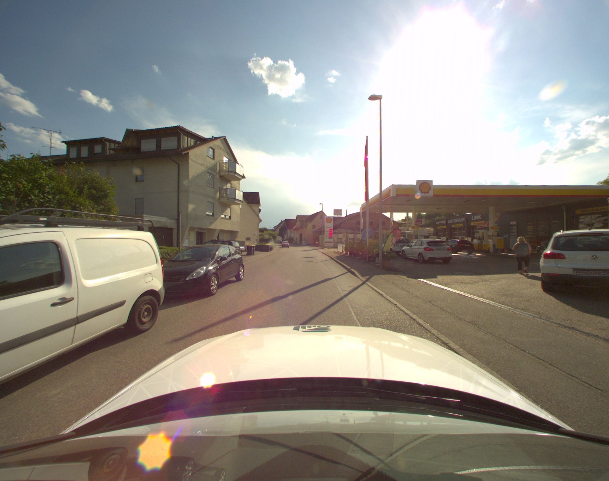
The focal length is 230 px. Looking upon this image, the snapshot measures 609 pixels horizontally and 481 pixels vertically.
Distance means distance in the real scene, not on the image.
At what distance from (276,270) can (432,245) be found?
9.72 metres

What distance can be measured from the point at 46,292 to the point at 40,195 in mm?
5219

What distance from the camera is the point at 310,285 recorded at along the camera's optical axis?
7856 millimetres

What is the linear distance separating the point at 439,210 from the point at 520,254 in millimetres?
18173

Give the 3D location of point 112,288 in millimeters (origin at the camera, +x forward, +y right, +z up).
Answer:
(3274, -2816, -697)

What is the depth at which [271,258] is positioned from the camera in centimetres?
2061

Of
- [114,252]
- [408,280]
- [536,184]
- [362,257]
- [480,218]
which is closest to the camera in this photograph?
[114,252]

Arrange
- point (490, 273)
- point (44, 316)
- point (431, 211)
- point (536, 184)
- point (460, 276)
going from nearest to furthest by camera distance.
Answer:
1. point (44, 316)
2. point (460, 276)
3. point (490, 273)
4. point (536, 184)
5. point (431, 211)

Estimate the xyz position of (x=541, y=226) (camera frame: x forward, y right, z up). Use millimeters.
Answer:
(22015, 22455, 1230)

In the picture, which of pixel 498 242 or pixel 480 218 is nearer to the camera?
pixel 498 242

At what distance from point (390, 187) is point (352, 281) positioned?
11.1 meters

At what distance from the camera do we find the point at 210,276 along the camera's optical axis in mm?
6355

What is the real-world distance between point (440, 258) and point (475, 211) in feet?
55.7

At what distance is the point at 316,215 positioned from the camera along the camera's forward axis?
2874 inches

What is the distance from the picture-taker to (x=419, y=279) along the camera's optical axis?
8552 mm

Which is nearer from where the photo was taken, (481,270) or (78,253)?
(78,253)

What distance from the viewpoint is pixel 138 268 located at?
385 cm

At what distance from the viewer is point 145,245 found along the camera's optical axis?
4.14 m

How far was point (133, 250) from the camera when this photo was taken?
3.83 metres

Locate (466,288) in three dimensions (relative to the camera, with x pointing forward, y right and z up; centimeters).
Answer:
(688, 478, -146)

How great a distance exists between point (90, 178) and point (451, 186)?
20.1m

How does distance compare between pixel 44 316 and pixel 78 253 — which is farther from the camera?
pixel 78 253

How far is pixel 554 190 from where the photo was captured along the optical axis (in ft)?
55.7
